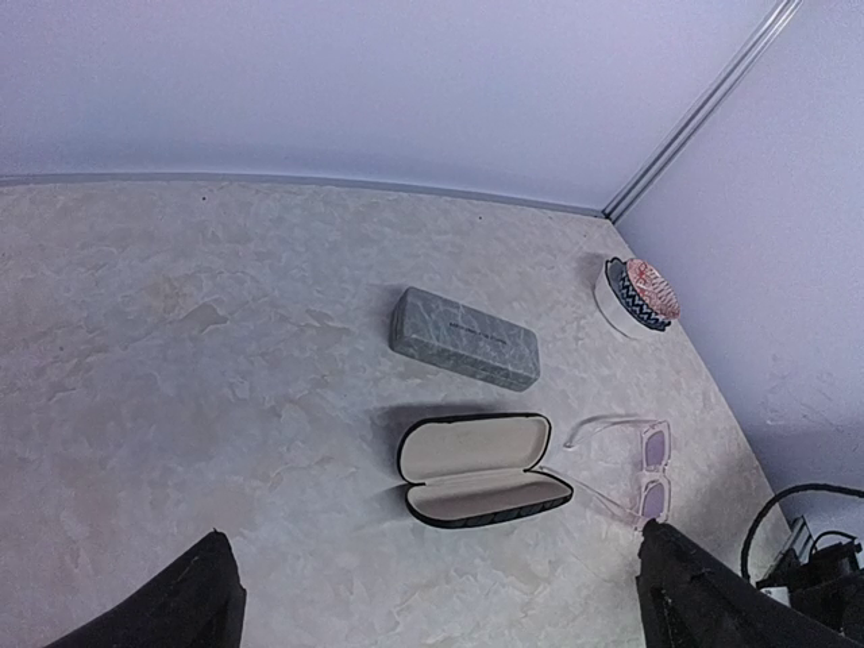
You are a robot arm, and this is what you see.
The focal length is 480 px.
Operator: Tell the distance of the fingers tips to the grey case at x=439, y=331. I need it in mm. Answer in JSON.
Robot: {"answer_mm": 375}
